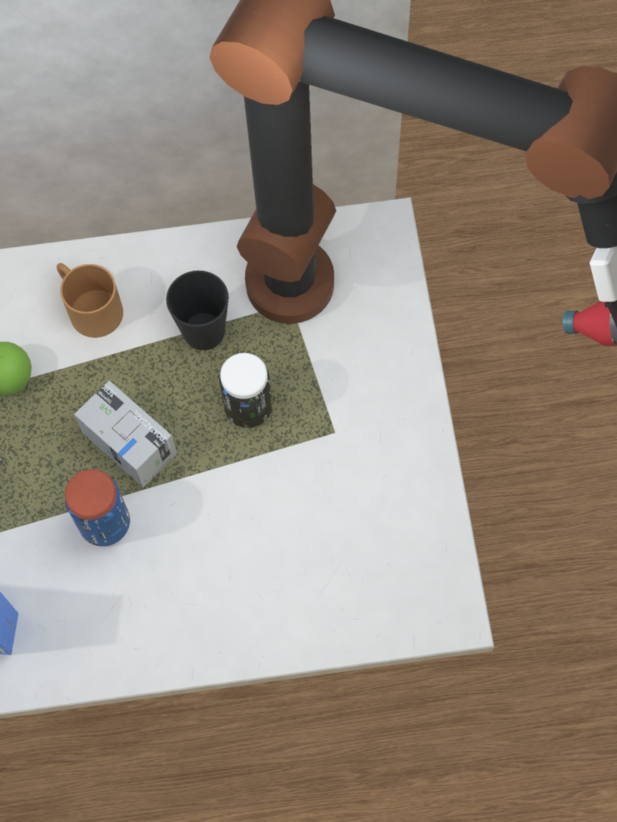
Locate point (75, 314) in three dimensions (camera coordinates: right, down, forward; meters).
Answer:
(-0.337, -0.140, 2.064)

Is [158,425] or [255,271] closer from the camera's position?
[158,425]

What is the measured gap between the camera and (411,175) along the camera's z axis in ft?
10.569

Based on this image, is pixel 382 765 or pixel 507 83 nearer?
pixel 507 83

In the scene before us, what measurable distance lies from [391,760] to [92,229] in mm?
1151

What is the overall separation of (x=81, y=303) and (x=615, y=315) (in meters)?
0.822

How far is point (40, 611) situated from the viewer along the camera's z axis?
6.478 ft

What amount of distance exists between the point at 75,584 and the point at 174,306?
16.58 inches

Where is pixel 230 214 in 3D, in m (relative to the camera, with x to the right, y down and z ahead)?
(-0.135, -0.342, 2.490)

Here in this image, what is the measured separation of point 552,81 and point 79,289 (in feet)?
5.232

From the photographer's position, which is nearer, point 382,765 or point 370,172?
point 370,172

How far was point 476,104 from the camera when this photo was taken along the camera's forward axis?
1584mm

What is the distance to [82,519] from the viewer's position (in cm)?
190.2

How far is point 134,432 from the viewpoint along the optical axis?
6.528 ft

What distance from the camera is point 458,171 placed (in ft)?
10.575

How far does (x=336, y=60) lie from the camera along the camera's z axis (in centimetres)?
156.5

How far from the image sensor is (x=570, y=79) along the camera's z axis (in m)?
1.625
